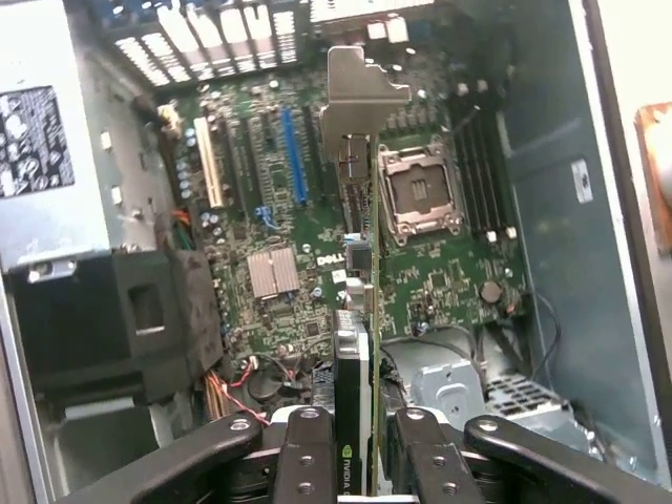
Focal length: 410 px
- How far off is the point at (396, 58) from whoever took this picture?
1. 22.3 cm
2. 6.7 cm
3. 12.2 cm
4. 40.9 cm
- 4
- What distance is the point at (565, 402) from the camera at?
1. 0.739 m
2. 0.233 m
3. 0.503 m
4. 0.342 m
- 4
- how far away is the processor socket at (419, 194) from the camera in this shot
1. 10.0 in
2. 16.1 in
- 2
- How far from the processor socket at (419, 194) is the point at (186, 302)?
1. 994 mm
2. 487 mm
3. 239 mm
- 3
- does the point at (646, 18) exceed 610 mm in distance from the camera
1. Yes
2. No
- 2
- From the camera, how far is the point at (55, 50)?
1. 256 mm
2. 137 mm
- 1
